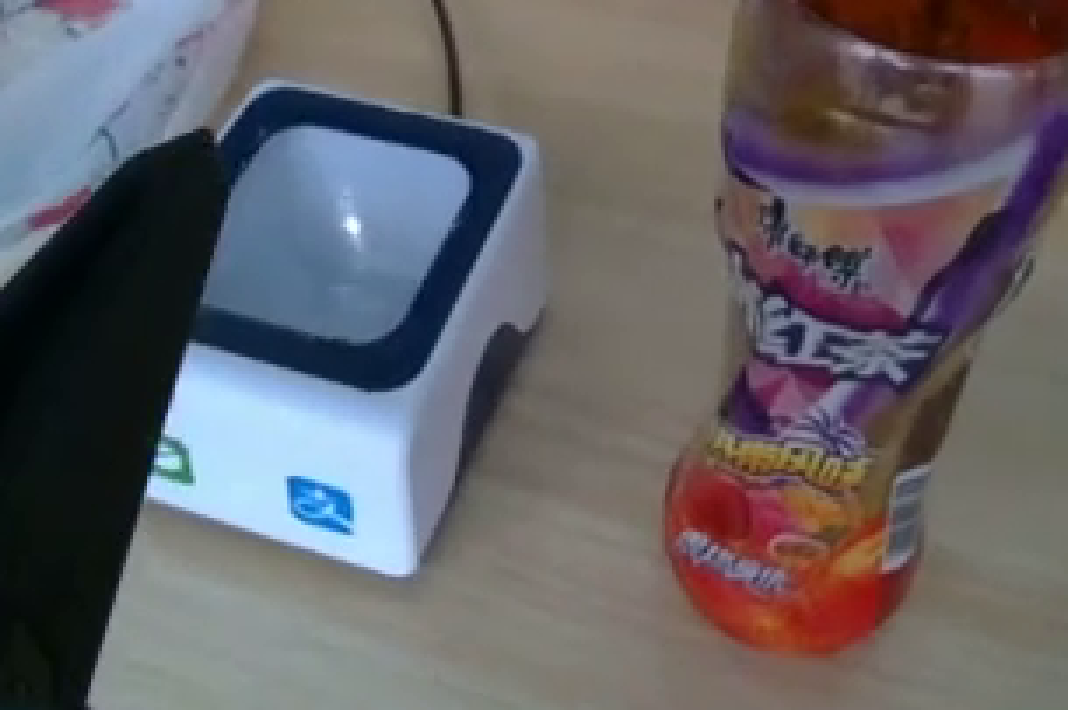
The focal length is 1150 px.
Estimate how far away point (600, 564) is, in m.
0.31
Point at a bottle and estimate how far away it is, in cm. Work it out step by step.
Position in the image: (926, 15)
Edges: (726, 108), (1038, 232)
Span in the image = sqrt((1038 - 726)^2 + (232 - 108)^2) = 336 px
True span: about 5.4 cm
Distance = focal length * true span / span in the image = 1150 * 5.4 / 336 = 18.5 cm
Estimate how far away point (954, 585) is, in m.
0.30
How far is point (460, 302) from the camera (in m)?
0.28
